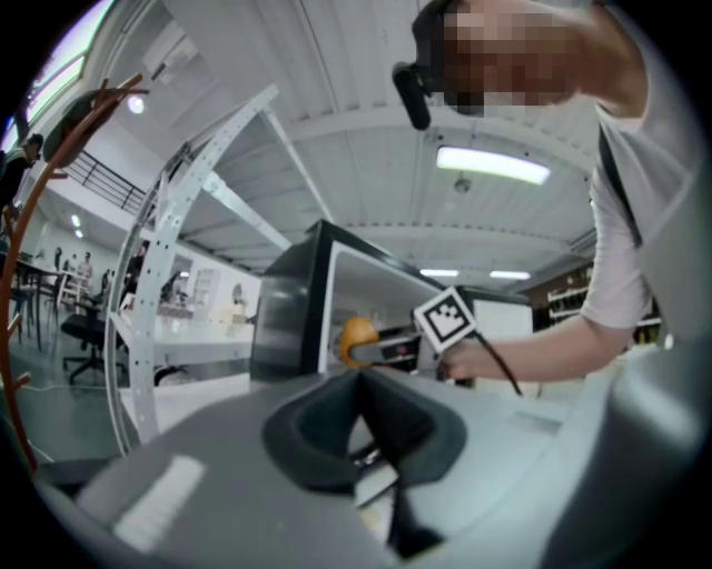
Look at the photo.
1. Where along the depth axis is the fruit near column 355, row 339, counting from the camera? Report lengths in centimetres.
roughly 26.4 cm
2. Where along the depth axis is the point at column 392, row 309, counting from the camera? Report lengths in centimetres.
roughly 54.1 cm
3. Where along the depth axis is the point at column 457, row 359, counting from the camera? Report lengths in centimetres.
roughly 21.4 cm
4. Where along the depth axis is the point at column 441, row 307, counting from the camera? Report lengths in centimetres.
roughly 21.1 cm
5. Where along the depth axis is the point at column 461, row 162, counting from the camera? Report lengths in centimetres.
roughly 112.9 cm
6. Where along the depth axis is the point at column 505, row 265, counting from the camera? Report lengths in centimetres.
roughly 351.5 cm
